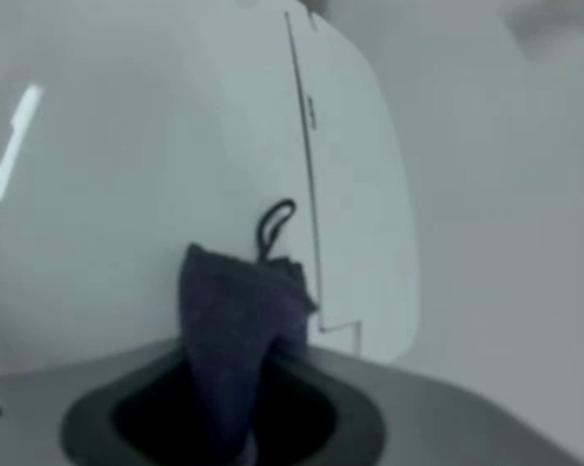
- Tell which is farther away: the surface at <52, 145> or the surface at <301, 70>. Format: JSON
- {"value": "surface at <301, 70>"}
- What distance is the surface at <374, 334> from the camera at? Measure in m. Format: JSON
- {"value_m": 0.205}
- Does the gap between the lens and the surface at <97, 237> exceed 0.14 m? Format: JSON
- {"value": false}
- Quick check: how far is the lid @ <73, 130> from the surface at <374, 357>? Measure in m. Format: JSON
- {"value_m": 0.251}
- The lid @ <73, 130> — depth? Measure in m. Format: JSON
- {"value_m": 0.072}
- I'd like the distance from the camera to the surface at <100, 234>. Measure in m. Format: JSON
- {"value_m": 0.078}
